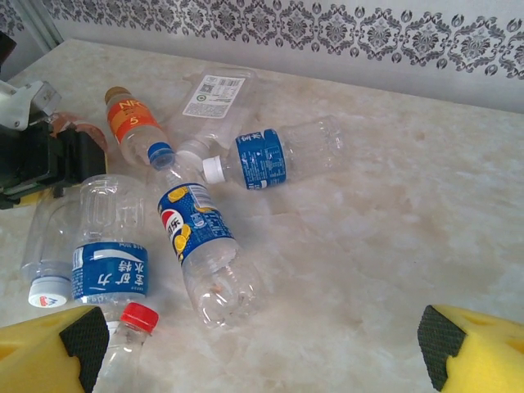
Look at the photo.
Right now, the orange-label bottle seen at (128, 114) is 38.5 cm from the gripper tips.
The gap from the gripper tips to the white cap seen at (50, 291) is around 29.2 cm.
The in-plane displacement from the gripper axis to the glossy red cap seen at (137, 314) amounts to 10.5 cm to the left and 13.1 cm down.
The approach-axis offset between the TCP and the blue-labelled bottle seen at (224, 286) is 14.1 cm.
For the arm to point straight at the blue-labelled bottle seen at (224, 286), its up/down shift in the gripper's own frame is 10.9 cm down.
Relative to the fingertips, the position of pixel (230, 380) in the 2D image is lower.
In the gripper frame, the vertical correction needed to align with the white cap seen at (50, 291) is 13.5 cm down.
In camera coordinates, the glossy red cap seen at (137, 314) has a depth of 26.8 cm.
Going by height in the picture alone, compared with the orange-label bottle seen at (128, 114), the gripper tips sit lower.
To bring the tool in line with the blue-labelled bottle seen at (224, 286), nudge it left.
